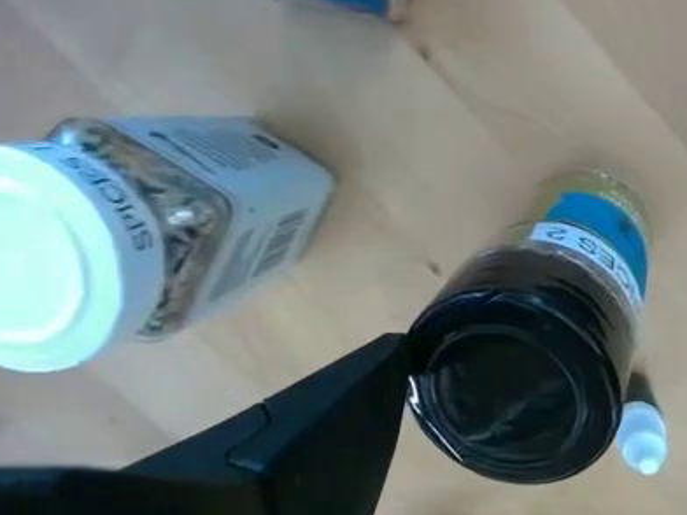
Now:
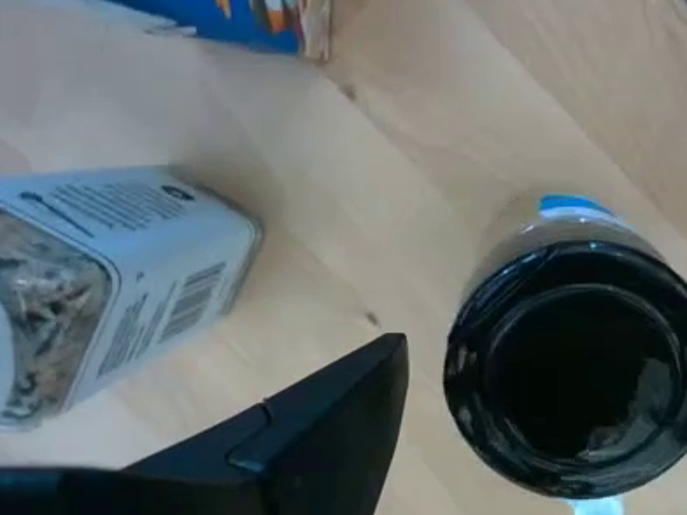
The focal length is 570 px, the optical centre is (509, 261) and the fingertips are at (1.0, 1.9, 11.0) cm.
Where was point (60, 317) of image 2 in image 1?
[193, 241]
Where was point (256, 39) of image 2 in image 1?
out of view
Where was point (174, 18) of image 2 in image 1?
out of view
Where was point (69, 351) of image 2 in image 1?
[194, 272]
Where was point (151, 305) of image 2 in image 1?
[254, 240]
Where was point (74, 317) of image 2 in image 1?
[202, 243]
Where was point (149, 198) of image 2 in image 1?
[245, 145]
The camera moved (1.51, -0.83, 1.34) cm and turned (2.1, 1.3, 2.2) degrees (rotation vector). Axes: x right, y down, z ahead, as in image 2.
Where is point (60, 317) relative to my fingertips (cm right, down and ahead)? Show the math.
Match in image 1: (193, 241)
Lens distortion: small
Without the rotation = (193, 241) rotated by (-2.1, -1.3, -2.2) degrees = (176, 274)
Shift in x = 176 - 60 = 116 px
Pixels from centre = 176 - 509 = -333 px
Depth = (focal length * move right - pixels from centre * move ahead) / shift = (570 * 1.51 - (-333) * 1.34) / 116 = (860.7 - (-446.22)) / 116 = 1306.92 / 116 = 11.3 cm
Right of the camera = (x - centre x) * depth / focal length = (60 - 509) * 11.3 / 570 = -8.9 cm
Down from the camera = (y - centre y) * depth / focal length = (317 - 261) * 11.3 / 570 = 1.1 cm
Offset = (right, down, depth) - fingertips = (-8.9, 1.1, 11.3) - (1.0, 1.9, 11.0) = (-9.9, -0.8, 0.3) cm
Between the fingers? no
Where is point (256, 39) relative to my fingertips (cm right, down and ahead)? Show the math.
Match in image 1: out of view, so can't triangulate
Depth by eye ≈ 13.6 cm
Right of the camera = (x - centre x) * depth / focal length = (256 - 509) * 13.6 / 570 = -6.0 cm
Down from the camera = (y - centre y) * depth / focal length = (39 - 261) * 13.6 / 570 = -5.3 cm
Offset = (right, down, depth) - fingertips = (-6.0, -5.3, 13.6) - (1.0, 1.9, 11.0) = (-7.0, -7.2, 2.6) cm
Between the fingers? no
